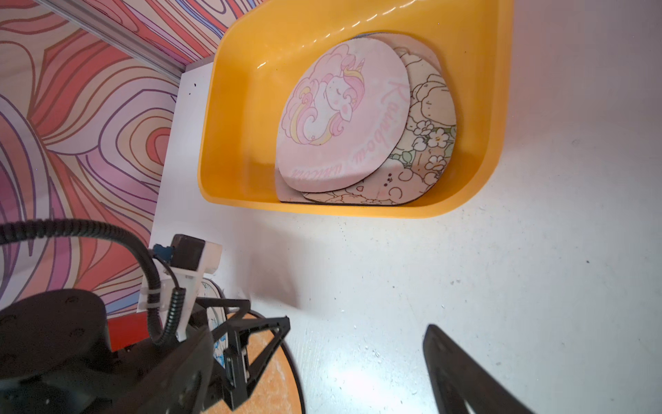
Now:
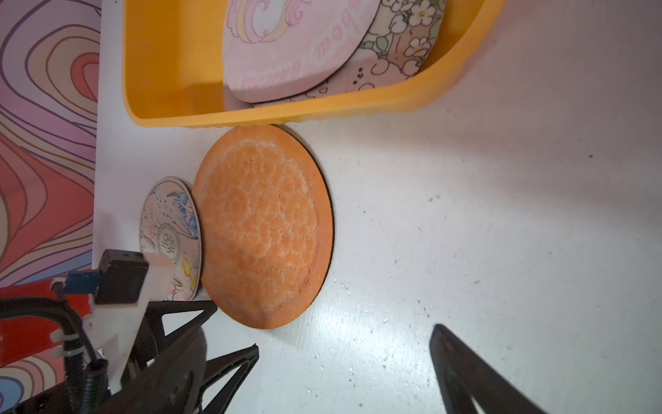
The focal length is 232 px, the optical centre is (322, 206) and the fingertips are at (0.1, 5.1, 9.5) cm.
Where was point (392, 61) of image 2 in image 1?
[415, 172]
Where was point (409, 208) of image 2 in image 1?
[433, 288]
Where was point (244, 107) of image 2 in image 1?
[294, 196]
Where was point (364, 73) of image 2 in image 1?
[393, 178]
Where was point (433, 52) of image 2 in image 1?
[448, 168]
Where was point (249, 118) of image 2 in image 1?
[302, 212]
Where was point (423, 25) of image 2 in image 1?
[439, 146]
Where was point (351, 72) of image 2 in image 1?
[382, 176]
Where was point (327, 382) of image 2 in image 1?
out of view
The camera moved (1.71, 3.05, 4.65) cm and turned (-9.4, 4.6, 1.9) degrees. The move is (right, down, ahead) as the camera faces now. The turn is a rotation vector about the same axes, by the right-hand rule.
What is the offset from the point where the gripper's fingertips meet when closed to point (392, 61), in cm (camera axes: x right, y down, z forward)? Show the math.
In image 1: (415, 172)
Lens distortion: small, but non-square pixels can throw off triangulation
Depth by eye ≈ 17.0 cm
Right of the camera ≈ 5.1 cm
Down from the camera ≈ -9.9 cm
From the fingertips = (right, down, depth) − fingertips = (5.1, -9.9, 17.0) − (0.1, 5.1, 9.5) = (5.0, -15.0, 7.5) cm
Is that point where the fingertips would close? no
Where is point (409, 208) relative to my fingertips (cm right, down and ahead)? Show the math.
In image 1: (433, 288)
Lens distortion: small, but non-square pixels can throw off triangulation
Depth by eye ≈ 18.9 cm
Right of the camera = (x − centre x) × depth ÷ focal length = (409 − 322) × 18.9 ÷ 232 = 7.1 cm
Down from the camera = (y − centre y) × depth ÷ focal length = (208 − 206) × 18.9 ÷ 232 = 0.2 cm
From the fingertips = (right, down, depth) − fingertips = (7.1, 0.2, 18.9) − (0.1, 5.1, 9.5) = (7.0, -4.9, 9.4) cm
Is that point where the fingertips would close? no
